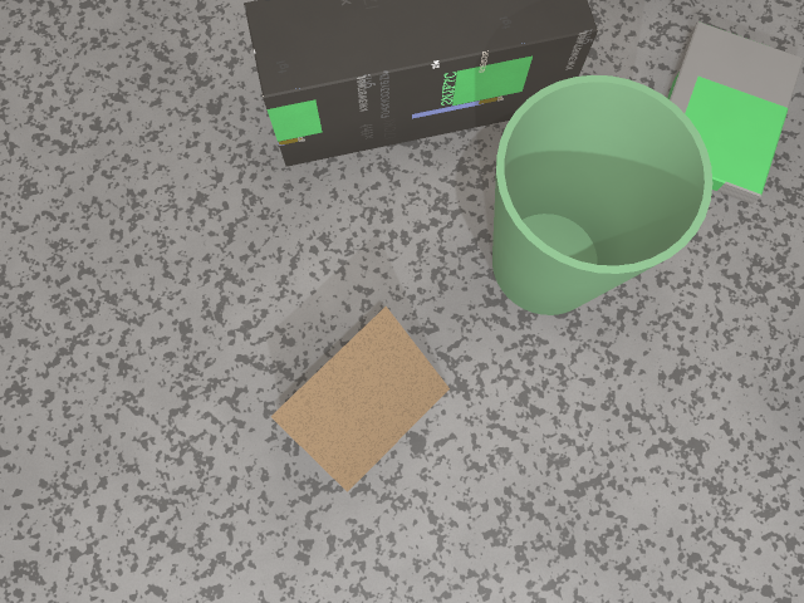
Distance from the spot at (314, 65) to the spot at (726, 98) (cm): 22.1
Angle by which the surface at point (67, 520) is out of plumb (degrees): 90
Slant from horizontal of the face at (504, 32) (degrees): 0
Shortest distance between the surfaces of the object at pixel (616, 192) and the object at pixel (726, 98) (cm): 4.8
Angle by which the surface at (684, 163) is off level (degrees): 84
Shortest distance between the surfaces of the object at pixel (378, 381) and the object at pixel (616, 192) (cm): 5.2
